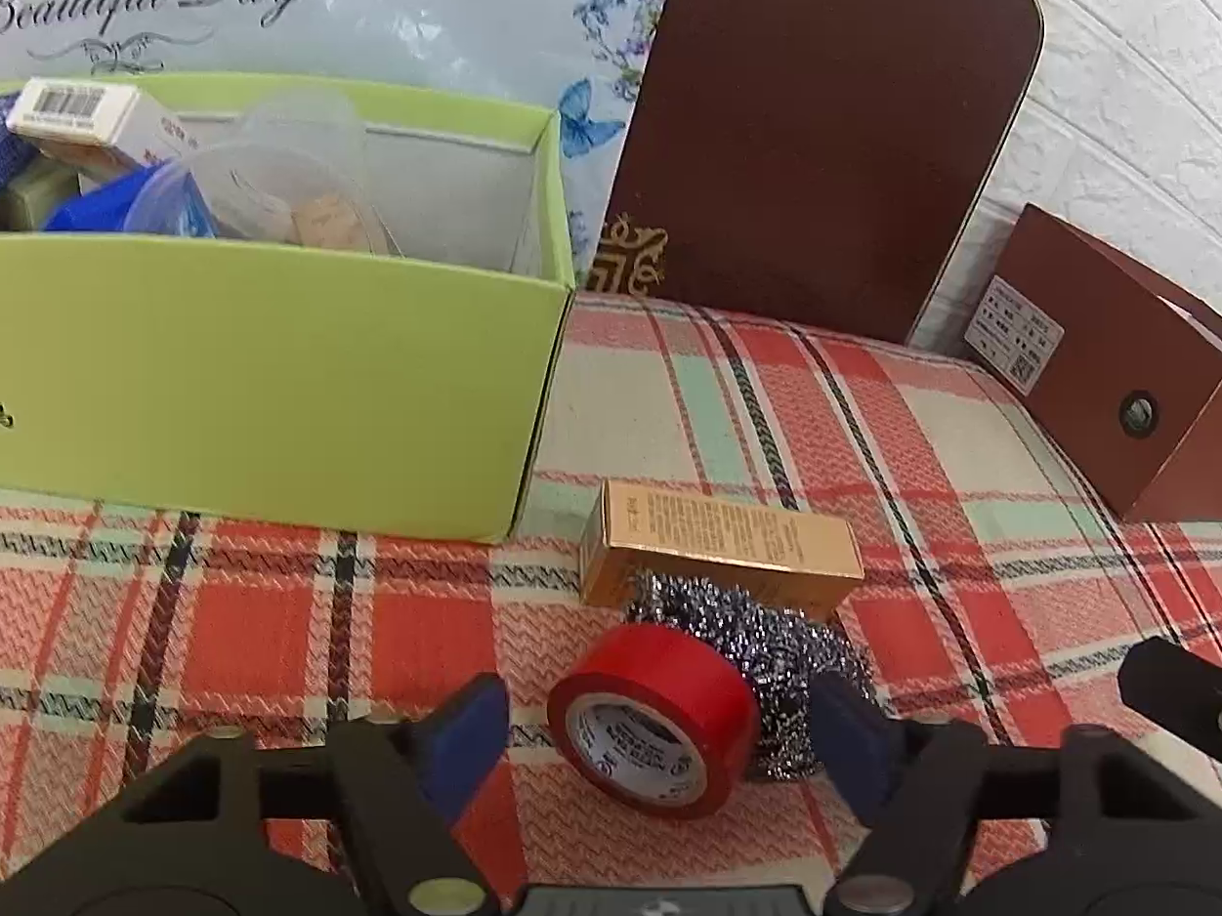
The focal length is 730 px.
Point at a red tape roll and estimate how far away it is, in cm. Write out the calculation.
Location: (655, 718)
Edge pixels: (582, 660), (737, 780)
Size in pixels = sqrt((737 - 582)^2 + (780 - 660)^2) = 196 px
True size: about 4.3 cm
Depth = focal length * true size / size in pixels = 730 * 4.3 / 196 = 16.0 cm
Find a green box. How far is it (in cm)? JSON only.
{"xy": [280, 383], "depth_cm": 15.5}
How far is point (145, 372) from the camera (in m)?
0.144
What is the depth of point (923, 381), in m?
0.373
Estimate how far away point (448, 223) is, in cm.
27.9
